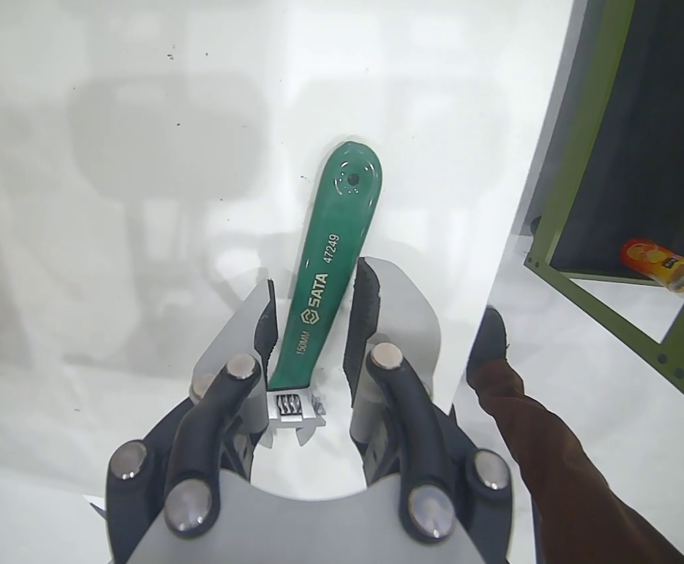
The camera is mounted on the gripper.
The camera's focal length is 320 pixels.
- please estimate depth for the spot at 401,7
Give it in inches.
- 3.7 in
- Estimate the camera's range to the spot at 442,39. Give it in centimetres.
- 9.7 cm
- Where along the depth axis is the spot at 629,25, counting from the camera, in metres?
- 0.472 m
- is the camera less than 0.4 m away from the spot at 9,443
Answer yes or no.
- yes
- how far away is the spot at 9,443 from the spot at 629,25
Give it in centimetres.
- 89.3 cm
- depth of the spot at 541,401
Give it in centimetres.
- 100.6 cm
